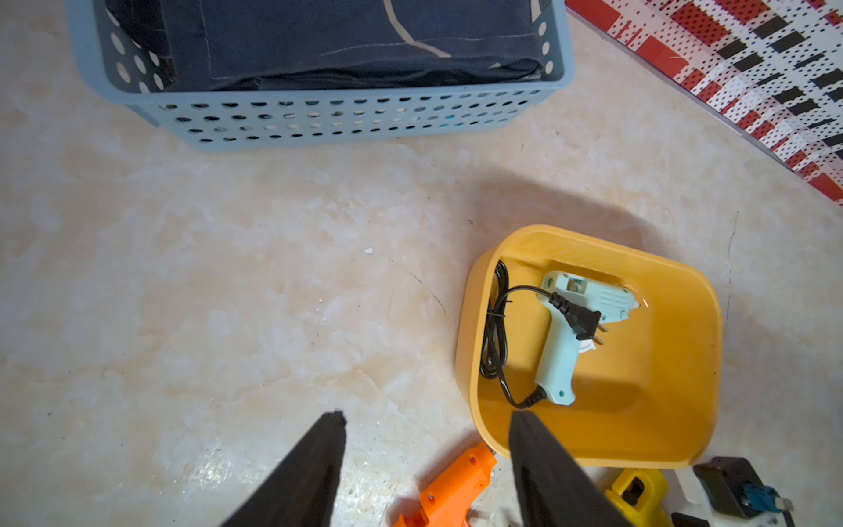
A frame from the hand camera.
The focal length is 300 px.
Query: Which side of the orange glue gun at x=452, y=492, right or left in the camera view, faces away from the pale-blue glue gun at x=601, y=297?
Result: Left
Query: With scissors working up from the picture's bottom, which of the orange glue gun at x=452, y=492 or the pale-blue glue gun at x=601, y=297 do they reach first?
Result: The orange glue gun
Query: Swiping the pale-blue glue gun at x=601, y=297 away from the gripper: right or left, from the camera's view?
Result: Right
